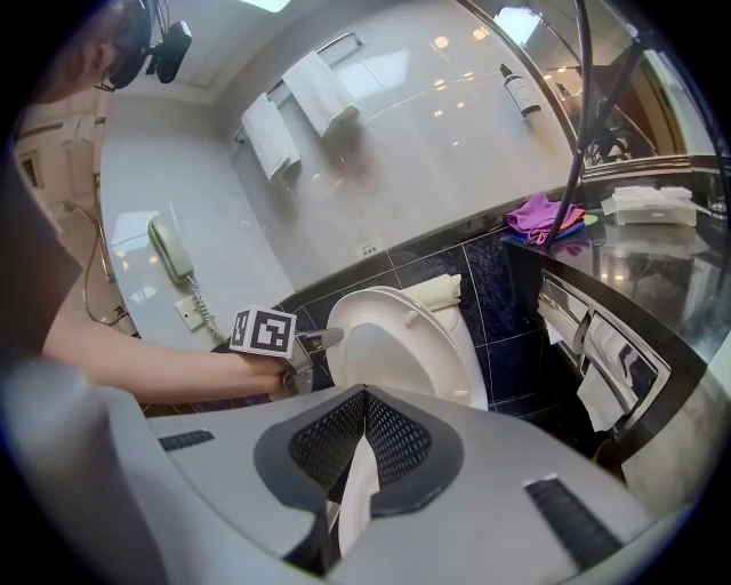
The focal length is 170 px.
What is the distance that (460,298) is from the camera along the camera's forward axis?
544 mm

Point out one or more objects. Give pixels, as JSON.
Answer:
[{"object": "tilted seat", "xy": [399, 354]}]

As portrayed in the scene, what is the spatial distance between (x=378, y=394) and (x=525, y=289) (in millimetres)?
527

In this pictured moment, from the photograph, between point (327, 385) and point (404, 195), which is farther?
point (327, 385)

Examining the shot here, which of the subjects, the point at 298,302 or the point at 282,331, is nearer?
the point at 282,331

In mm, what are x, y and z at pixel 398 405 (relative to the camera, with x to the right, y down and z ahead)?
(16, 56, 81)

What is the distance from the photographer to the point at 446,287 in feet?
1.52

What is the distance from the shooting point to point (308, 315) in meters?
0.79

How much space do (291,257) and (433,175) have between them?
1.968ft

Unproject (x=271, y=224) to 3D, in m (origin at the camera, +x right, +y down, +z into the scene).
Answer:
(-0.402, -0.312, 0.643)

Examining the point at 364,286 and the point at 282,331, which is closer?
the point at 282,331

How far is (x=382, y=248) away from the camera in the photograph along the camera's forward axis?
0.56m

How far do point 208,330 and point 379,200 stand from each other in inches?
25.77

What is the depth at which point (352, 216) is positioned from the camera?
53.8 cm

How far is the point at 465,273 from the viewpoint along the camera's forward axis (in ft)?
1.66

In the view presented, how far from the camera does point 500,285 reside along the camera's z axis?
48.0cm

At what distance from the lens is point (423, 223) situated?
0.48 meters

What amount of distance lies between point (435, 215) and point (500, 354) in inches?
23.36
